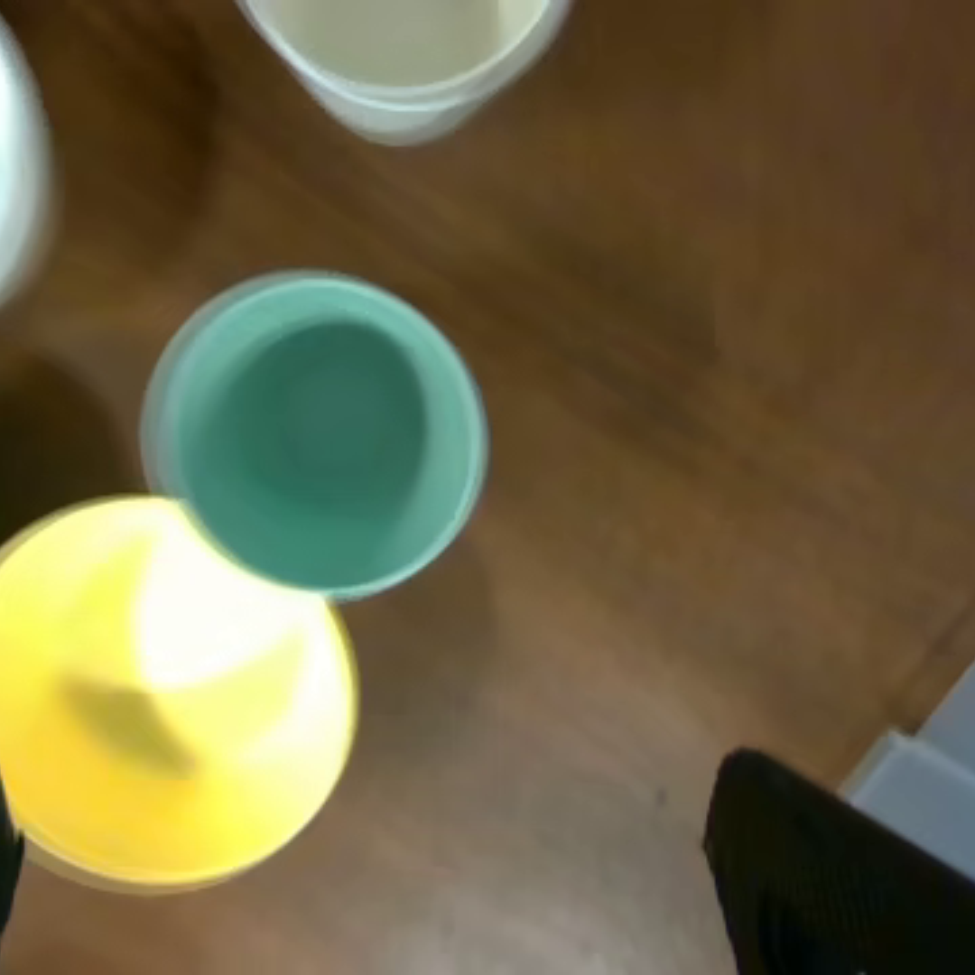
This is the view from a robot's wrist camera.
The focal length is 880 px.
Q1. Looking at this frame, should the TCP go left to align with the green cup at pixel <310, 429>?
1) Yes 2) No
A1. 1) Yes

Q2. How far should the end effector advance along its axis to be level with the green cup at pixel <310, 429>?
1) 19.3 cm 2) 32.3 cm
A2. 1) 19.3 cm

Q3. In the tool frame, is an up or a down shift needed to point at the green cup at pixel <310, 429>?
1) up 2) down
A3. 2) down

